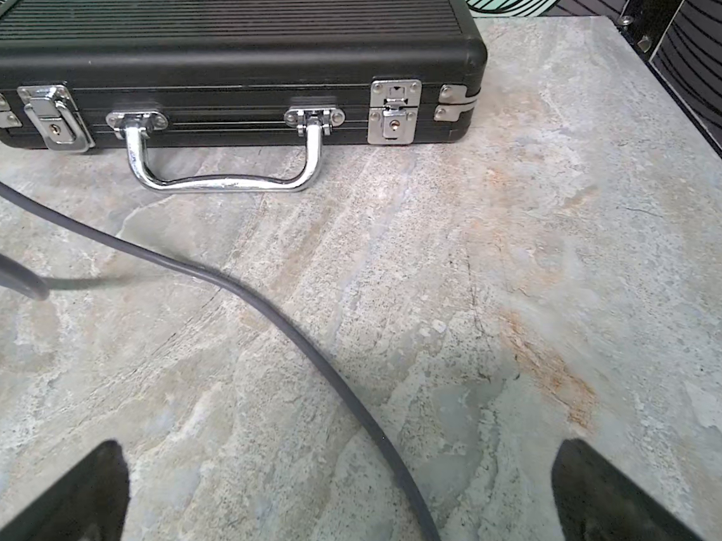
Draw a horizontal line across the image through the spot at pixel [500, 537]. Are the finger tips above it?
Yes.
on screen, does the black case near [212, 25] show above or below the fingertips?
The black case near [212, 25] appears above the fingertips in the image.
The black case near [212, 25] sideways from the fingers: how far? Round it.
I'd say 7 cm to the left.
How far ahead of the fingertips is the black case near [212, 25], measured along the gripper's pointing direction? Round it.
About 21 cm along the axis.
